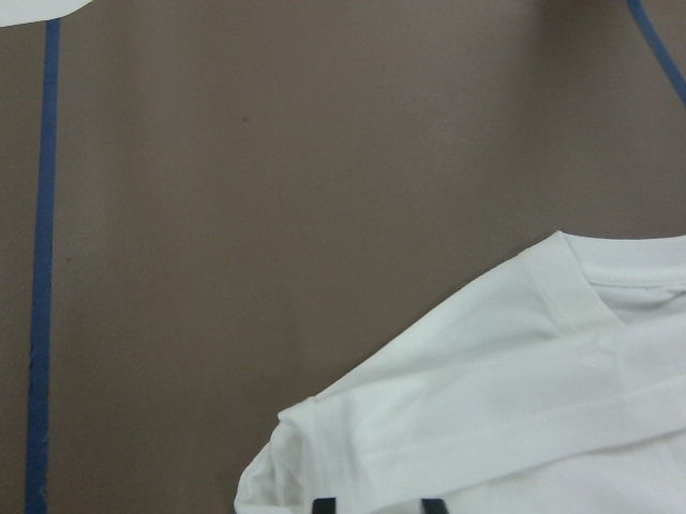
Depth estimate for the spot at pixel column 481, row 397, please. Answer in a sentence.
Seen from the camera, the spot at pixel column 481, row 397 lies at a depth of 24.0 cm.
nearer the camera? the spot at pixel column 138, row 61 or the spot at pixel column 528, row 417
Answer in a sentence.
Between the spot at pixel column 138, row 61 and the spot at pixel column 528, row 417, the one that comes first in depth is the spot at pixel column 528, row 417.
In this image, which is closer: the spot at pixel column 436, row 305 or the spot at pixel column 491, row 148? Answer in a sentence.
Looking at the spot at pixel column 436, row 305 and the spot at pixel column 491, row 148, what sits nearer the lens is the spot at pixel column 436, row 305.
What distance separates the spot at pixel column 240, row 220 from the camera? Answer in a sentence.
The estimated depth of the spot at pixel column 240, row 220 from the camera is 28.2 cm.
Please report the distance between the lens and the spot at pixel column 123, row 471. Answer in a sentence.
From the viewpoint of this photo, the spot at pixel column 123, row 471 is 23.0 cm away.
